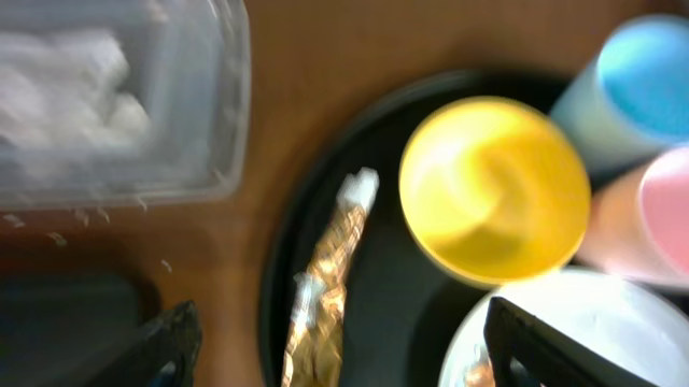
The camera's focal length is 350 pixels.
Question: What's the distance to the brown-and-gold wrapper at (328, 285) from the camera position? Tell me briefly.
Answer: About 9.2 inches from the camera.

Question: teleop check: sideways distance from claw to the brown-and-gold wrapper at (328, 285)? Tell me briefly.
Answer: 0.4 inches left, more or less.

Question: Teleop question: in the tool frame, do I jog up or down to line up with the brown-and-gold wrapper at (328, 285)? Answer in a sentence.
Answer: Shift down.

